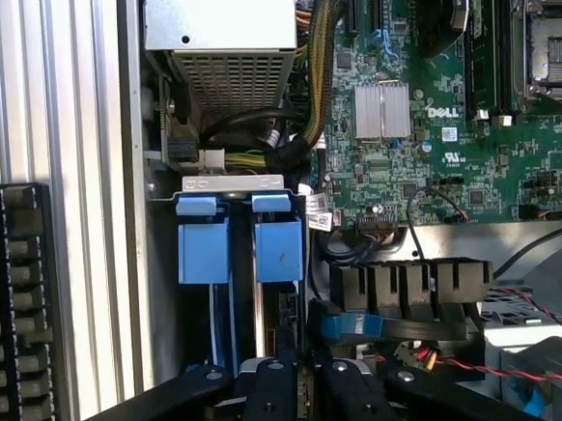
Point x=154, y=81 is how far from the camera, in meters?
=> 0.176 m
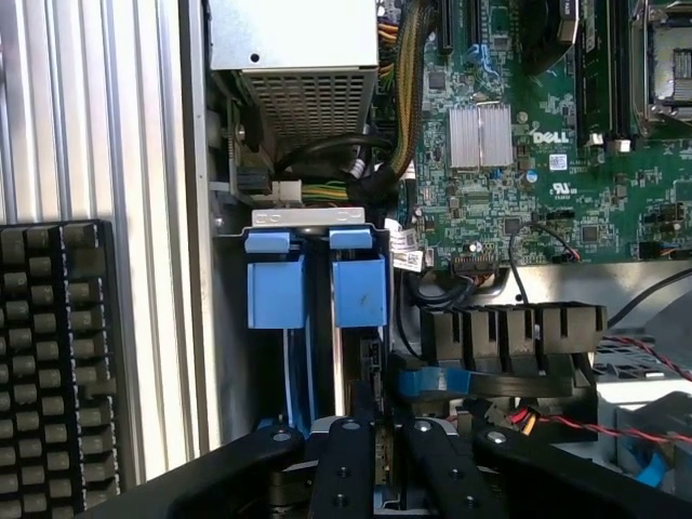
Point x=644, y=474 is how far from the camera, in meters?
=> 0.187 m
